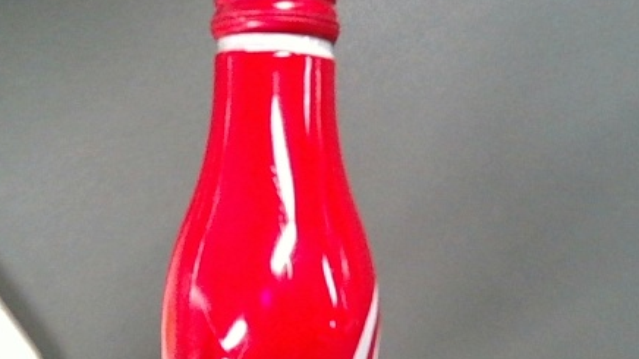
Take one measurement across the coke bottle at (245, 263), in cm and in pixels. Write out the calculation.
Physical size ≈ 4.4 cm
Opposite edges: (170, 263), (371, 263)
Size in the image = 371 - 170 = 201 px
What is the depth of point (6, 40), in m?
0.321
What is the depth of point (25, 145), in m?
0.330
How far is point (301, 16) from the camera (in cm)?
11.2
